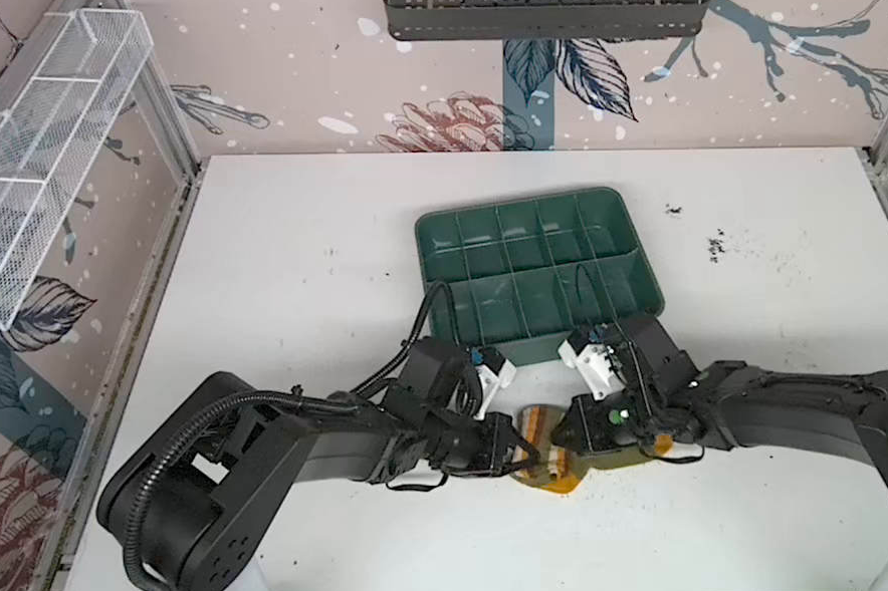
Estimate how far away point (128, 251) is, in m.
1.15
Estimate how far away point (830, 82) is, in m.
1.17
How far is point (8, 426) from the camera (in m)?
0.83
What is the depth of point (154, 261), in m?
1.16
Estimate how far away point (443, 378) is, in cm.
76.6
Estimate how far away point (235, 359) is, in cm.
100.2
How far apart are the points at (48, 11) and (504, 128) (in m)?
0.66
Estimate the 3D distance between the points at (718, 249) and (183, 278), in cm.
80.1
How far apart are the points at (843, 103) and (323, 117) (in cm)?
85.5
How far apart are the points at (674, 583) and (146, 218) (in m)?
0.94
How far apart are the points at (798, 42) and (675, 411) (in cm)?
67.4
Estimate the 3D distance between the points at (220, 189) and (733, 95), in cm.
86.2
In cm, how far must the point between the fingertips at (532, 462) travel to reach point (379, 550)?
20.3
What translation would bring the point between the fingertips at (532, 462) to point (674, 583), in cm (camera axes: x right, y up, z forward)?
15.5, -11.3, -6.8
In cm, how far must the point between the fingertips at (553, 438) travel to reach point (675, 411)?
23.6
